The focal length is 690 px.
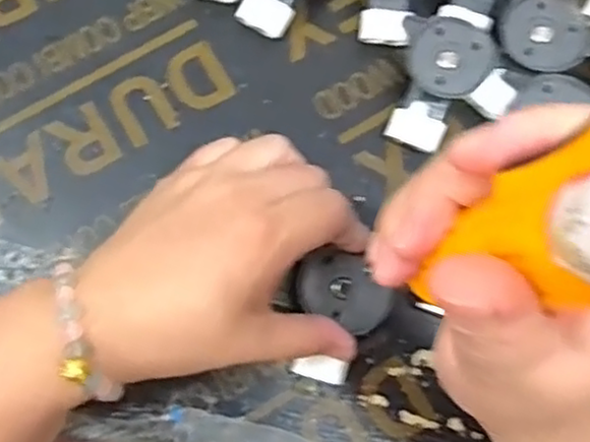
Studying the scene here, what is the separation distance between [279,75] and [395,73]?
0.206 feet

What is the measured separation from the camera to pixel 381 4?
381mm

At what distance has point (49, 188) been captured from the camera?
354 millimetres

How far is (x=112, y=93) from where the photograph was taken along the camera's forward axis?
36.8 centimetres

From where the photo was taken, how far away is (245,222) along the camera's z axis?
0.910 feet

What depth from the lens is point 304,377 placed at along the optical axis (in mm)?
353

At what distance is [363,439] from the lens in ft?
1.15

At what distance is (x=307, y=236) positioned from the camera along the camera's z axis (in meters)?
0.29

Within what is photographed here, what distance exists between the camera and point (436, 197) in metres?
0.21

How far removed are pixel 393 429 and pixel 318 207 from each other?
12.7 cm

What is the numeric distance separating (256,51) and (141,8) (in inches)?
2.71

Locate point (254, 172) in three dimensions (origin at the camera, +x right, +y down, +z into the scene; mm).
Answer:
(-18, -22, 303)

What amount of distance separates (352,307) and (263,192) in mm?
83

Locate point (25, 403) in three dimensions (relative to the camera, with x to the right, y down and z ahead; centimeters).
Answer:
(-10.8, 7.3, 27.0)

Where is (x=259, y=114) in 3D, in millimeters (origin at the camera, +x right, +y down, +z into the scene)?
(-20, -58, 373)

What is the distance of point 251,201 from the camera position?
0.932ft

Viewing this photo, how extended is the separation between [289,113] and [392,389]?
15.2 cm

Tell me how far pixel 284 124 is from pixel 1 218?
0.516 ft
